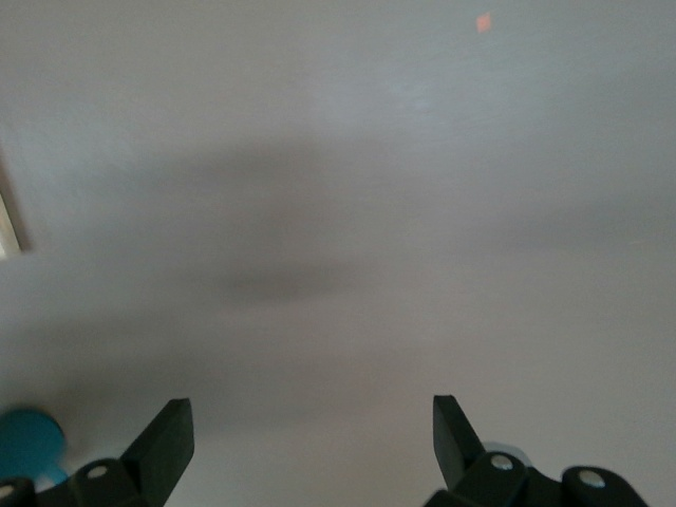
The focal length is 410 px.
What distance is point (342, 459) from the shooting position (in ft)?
1.407

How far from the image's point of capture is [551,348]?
386 mm

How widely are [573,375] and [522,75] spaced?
28.2cm

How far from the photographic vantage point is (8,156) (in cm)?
34.1

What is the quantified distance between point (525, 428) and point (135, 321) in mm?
400

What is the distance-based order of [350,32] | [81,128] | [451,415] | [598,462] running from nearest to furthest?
[451,415] < [350,32] < [81,128] < [598,462]

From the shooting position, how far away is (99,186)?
13.68 inches

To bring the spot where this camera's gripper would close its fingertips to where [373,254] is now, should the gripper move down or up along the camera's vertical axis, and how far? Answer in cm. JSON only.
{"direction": "up", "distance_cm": 6.1}

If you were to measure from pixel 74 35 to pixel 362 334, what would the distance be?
1.119ft

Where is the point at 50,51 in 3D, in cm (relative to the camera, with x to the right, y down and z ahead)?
(-22.7, -15.9, 31.7)

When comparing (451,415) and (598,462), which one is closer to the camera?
(451,415)

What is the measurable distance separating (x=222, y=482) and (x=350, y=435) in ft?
0.495

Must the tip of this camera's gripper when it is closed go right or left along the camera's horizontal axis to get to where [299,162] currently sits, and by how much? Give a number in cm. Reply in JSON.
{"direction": "left", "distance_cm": 2.3}

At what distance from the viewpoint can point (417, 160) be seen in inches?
13.24

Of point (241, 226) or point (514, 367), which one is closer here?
point (241, 226)

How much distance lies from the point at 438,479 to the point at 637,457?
0.206m

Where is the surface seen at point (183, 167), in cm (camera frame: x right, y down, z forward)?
(-13.2, -7.4, 34.2)

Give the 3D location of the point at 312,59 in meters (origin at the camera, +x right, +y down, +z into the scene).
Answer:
(-0.022, -0.151, 0.315)

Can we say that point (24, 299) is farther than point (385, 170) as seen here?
Yes

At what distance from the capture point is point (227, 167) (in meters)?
0.341

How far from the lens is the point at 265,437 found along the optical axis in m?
0.421

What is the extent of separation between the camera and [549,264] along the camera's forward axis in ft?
1.185

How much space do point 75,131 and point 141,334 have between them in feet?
0.617

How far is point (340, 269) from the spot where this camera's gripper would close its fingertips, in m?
0.208

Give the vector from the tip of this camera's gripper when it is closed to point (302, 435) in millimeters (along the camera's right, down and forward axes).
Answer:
(-28, 127, 257)

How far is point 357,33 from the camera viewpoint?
30.9 cm

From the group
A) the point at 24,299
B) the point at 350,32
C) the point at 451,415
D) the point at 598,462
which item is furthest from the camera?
the point at 598,462
